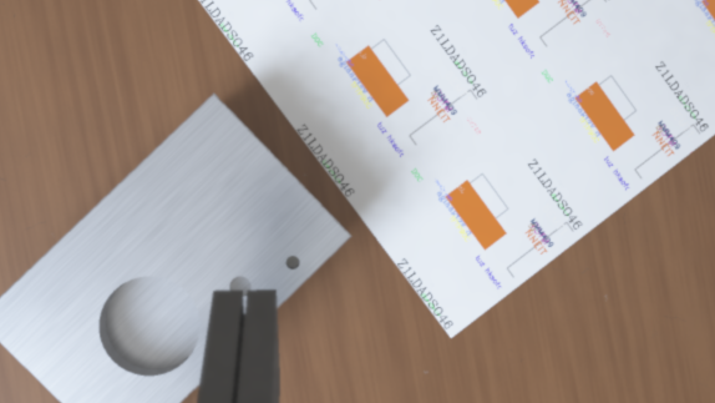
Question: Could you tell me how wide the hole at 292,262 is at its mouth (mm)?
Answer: ~5 mm

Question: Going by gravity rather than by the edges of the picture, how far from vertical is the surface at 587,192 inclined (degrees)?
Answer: ~90°

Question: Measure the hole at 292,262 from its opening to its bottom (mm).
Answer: ~7 mm

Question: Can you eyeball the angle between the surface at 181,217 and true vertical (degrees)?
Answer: ~90°

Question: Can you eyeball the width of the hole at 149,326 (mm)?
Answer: ~33 mm

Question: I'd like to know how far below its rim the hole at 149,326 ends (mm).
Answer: ~9 mm

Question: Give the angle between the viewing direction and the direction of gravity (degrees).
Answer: ~6°

